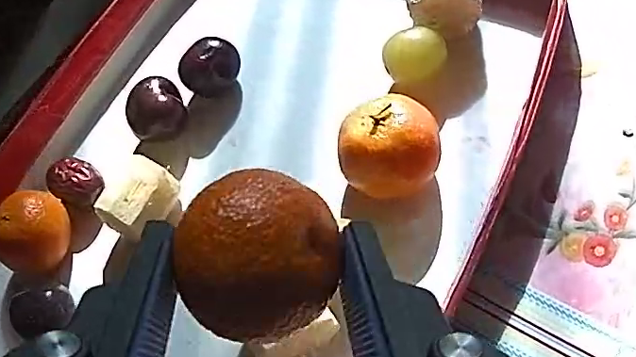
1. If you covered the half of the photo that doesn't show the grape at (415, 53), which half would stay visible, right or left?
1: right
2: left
1
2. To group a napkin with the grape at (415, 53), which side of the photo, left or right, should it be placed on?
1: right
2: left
1
